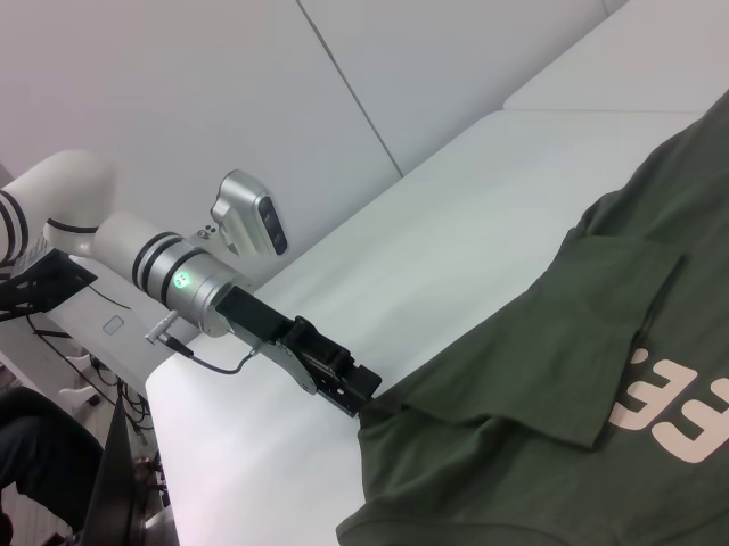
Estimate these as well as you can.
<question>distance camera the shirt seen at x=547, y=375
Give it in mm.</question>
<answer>446 mm</answer>
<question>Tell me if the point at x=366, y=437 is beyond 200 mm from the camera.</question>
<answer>Yes</answer>
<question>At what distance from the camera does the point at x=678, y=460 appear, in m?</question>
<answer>0.361 m</answer>
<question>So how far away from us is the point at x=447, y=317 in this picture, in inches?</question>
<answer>23.9 in</answer>
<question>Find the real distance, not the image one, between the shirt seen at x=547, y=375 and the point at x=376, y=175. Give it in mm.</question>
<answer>583 mm</answer>
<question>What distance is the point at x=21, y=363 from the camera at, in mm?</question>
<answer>3404 mm</answer>
